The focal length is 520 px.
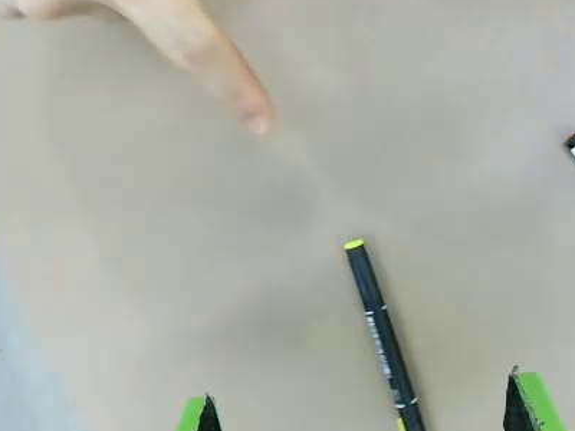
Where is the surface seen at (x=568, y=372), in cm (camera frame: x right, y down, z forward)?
(13.9, 7.8, 22.4)

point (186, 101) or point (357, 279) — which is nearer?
point (357, 279)

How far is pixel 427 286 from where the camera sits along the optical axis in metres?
0.240

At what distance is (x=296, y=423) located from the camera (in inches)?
10.69

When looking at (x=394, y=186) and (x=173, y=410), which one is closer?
(x=394, y=186)

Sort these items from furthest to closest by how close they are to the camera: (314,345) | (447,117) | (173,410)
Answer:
(173,410)
(314,345)
(447,117)

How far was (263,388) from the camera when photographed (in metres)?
0.274

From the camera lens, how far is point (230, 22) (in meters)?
0.248

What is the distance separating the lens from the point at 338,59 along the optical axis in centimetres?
23.6

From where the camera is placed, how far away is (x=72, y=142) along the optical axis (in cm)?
28.6

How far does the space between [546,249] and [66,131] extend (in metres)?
0.267

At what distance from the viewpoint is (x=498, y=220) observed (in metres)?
0.225

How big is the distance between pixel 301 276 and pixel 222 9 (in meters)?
0.141

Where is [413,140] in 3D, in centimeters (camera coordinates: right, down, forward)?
(5.7, -3.5, 23.1)

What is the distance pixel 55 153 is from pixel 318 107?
162mm

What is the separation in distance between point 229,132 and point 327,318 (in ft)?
0.344

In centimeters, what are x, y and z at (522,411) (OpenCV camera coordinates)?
(5.7, 4.8, 11.2)

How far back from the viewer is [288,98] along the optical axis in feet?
0.806

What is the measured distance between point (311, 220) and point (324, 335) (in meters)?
0.059

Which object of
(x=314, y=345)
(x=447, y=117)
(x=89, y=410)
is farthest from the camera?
(x=89, y=410)

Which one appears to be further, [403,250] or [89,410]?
[89,410]

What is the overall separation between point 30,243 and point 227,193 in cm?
14.5

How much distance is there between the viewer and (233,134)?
256 millimetres
